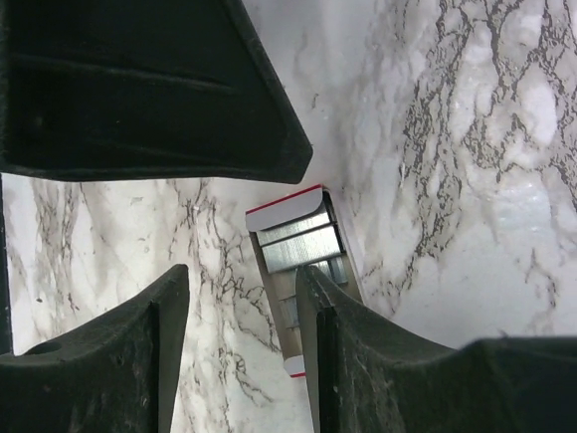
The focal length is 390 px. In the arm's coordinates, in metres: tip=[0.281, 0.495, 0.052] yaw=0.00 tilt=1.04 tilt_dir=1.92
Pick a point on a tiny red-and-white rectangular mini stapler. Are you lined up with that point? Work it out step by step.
Tiny red-and-white rectangular mini stapler: pixel (298, 243)
Where the gripper would land if lowered straight down: (270, 267)
Gap right in the image: about 0.013 m
Gap up in the image: about 0.011 m
Image right, in the arm's axes = (cos(yaw), sin(yaw)) = (cos(0.00), sin(0.00)) = (1.000, 0.000)
Image up, in the arm's axes = (-sin(yaw), cos(yaw)) = (0.000, 1.000)
Move = gap right * image right + gap up * image up = 0.013 * (1.000, 0.000) + 0.011 * (0.000, 1.000) = (0.013, 0.011) m
New position = tip + move = (0.281, 0.495) + (0.013, 0.011) = (0.294, 0.506) m
Distance to move = sqrt(0.013^2 + 0.011^2) = 0.017 m
Lined up (within 0.02 m)? 0.017 < 0.02, so yes
